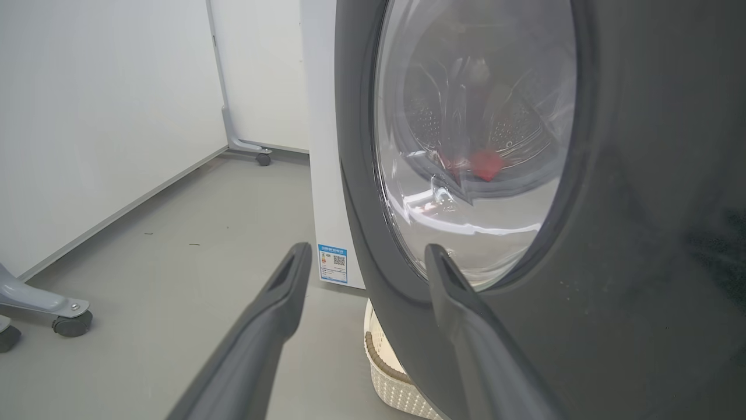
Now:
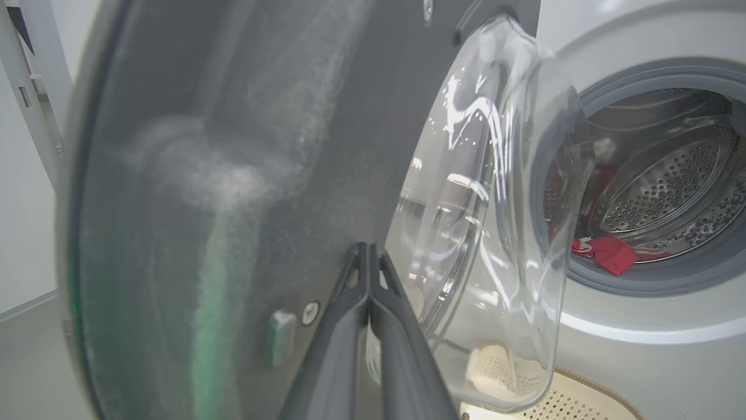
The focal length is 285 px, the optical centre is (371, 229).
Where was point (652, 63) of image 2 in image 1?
out of view
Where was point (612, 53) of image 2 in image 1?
out of view
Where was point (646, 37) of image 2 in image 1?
out of view
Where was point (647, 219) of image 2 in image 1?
[522, 139]
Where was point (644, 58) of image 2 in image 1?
out of view
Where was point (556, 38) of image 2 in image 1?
out of view
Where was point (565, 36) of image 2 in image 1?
out of view
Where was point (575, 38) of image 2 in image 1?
out of view
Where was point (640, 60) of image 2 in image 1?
out of view
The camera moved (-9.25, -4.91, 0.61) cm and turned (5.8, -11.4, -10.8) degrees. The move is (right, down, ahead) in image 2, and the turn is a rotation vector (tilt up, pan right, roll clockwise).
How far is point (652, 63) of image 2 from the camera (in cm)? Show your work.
Same point in image 1: out of view, so can't triangulate
Depth ≈ 31.9 cm
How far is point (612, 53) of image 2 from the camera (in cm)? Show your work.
Same point in image 1: out of view, so can't triangulate
Depth ≈ 33.3 cm
